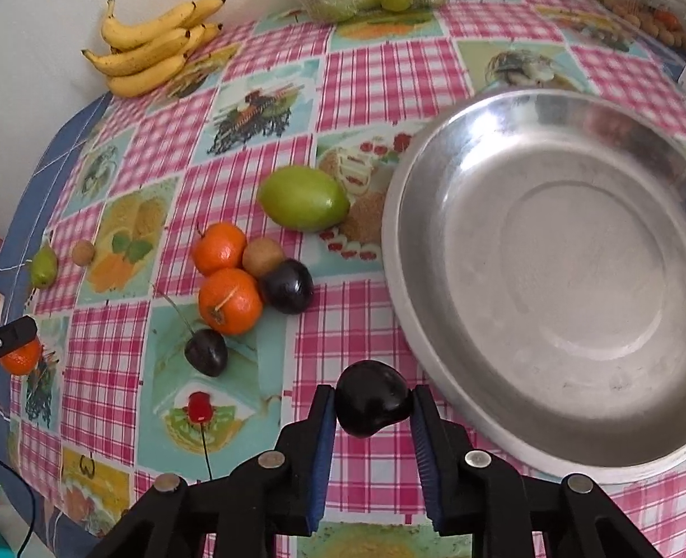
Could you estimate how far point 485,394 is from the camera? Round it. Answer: ~14 centimeters
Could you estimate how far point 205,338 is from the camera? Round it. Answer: ~18 centimeters
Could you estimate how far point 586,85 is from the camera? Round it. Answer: ~21 centimeters
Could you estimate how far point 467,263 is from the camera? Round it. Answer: ~18 centimeters
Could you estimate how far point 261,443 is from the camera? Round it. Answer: ~17 centimeters
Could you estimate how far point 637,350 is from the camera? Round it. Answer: ~14 centimeters
